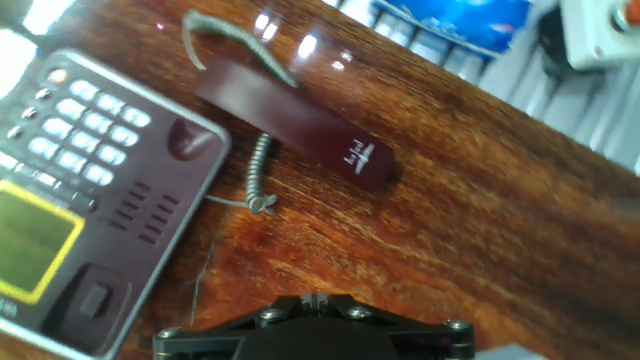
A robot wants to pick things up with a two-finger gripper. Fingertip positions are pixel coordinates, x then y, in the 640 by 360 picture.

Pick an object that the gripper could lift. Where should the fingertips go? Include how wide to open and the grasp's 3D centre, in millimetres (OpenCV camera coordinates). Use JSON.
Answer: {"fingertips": [[278, 157], [315, 92]], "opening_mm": 70, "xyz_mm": [-24, -47, 416]}

